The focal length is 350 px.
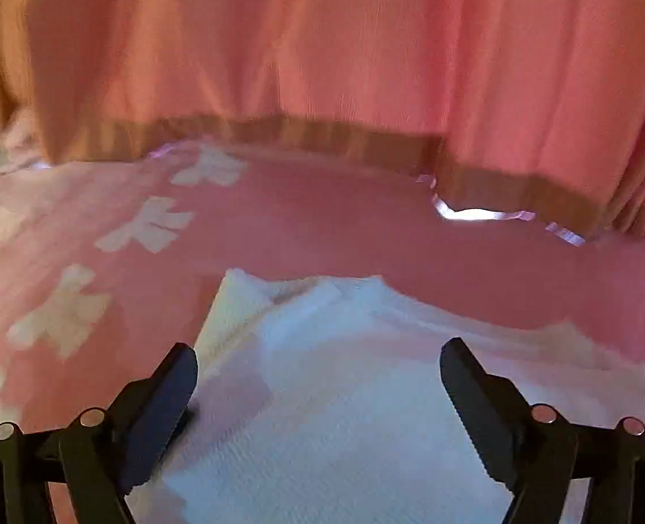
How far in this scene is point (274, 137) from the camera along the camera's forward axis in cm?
49.8

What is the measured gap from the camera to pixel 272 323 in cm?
27.2

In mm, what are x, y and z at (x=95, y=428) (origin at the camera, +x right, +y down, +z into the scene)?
(-54, 41, 65)

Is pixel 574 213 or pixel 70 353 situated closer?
pixel 70 353

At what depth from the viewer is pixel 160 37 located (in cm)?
38.3

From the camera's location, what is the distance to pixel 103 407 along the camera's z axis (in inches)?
8.57

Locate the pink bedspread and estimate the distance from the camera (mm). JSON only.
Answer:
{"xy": [317, 223], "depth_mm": 400}

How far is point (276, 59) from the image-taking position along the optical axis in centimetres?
41.9

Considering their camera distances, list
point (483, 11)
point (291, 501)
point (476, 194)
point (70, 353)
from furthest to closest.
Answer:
point (476, 194)
point (483, 11)
point (70, 353)
point (291, 501)

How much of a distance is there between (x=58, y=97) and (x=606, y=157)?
0.816 m

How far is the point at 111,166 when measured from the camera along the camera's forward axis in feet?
1.533

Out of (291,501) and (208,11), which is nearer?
(291,501)

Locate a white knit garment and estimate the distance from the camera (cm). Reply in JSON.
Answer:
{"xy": [340, 424], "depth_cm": 22.9}

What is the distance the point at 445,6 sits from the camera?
1.078 feet

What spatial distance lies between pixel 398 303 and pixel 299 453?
0.509 ft

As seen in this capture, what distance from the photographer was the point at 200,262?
0.342 meters

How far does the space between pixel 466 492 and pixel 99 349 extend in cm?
30.9

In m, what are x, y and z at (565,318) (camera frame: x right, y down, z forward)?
(0.252, 0.061, 0.302)

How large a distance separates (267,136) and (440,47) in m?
0.276
